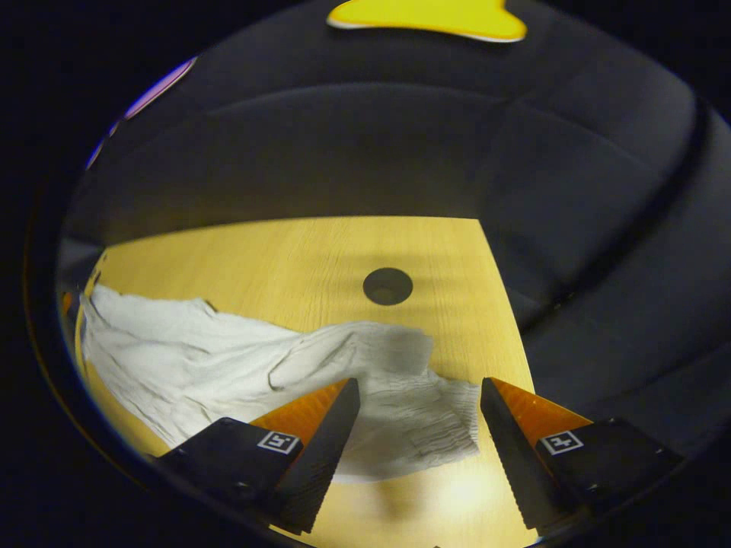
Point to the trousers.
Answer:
[231, 365]

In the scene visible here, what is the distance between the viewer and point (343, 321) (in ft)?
0.638

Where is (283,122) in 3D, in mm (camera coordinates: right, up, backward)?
(-96, 177, -200)

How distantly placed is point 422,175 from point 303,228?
0.518 ft

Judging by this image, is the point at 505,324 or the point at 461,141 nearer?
the point at 505,324

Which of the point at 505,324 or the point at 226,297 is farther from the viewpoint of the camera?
the point at 226,297

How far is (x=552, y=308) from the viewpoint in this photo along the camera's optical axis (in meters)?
0.347

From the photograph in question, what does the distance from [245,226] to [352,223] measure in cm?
15.9

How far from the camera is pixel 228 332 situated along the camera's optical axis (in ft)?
0.672

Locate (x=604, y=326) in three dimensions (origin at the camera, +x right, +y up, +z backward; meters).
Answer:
(0.377, -0.097, -0.243)

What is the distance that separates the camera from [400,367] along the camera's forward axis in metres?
0.167

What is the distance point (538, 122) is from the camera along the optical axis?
0.511ft

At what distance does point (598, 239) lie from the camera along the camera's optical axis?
0.222 m

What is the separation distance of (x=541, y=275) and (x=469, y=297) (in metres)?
0.242

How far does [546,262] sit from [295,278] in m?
0.360

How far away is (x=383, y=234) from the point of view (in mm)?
264

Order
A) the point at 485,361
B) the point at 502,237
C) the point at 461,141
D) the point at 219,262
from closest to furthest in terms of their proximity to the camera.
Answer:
the point at 485,361, the point at 461,141, the point at 219,262, the point at 502,237

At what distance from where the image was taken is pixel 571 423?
0.179 ft
